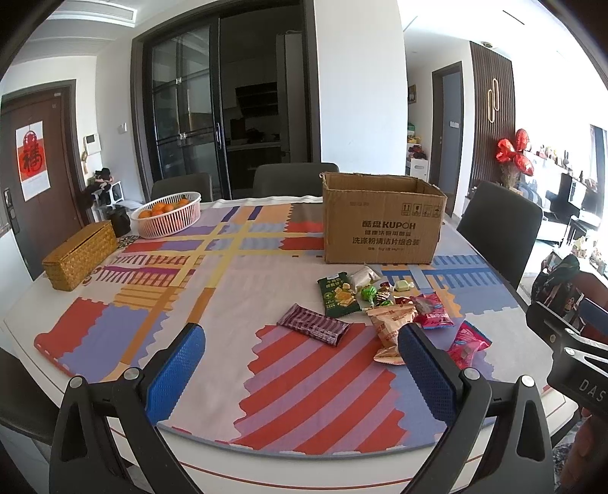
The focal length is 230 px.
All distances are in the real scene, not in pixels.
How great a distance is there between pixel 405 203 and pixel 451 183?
11.051ft

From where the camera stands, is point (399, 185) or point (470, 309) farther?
point (399, 185)

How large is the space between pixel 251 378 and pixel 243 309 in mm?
129

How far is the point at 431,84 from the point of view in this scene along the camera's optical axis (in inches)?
96.77

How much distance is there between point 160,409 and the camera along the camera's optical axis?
0.058 meters

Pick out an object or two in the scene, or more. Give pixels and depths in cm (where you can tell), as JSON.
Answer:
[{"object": "wicker box", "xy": [80, 257]}, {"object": "patterned mat", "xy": [152, 289], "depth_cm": 41.0}]

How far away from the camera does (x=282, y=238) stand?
57.3cm

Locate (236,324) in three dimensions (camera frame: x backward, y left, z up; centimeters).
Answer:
(-33.4, 9.7, -10.0)

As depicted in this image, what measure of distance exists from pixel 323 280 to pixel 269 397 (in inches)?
8.63

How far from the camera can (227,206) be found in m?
0.819

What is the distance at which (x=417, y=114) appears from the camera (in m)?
3.212

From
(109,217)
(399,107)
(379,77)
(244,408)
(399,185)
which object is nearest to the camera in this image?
(244,408)

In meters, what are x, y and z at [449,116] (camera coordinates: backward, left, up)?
(-2.517, -2.242, 2.153)

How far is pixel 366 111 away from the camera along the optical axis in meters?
1.289

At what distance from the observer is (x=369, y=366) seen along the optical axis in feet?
0.861

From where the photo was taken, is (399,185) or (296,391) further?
(399,185)

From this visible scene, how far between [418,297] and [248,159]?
2.935 m

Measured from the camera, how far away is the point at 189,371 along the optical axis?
8.5 cm
